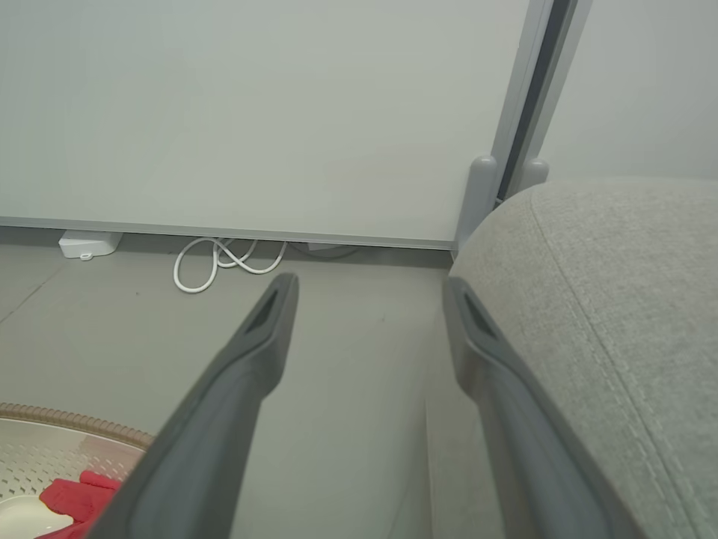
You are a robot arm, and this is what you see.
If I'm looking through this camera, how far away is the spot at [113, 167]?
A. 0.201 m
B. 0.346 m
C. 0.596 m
C
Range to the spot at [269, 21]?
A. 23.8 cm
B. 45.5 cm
B
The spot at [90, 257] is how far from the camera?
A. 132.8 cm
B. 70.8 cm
B
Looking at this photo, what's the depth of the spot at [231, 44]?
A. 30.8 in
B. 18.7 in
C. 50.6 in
B
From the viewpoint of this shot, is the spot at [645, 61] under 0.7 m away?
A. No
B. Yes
B
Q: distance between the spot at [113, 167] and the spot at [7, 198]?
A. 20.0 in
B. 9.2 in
B
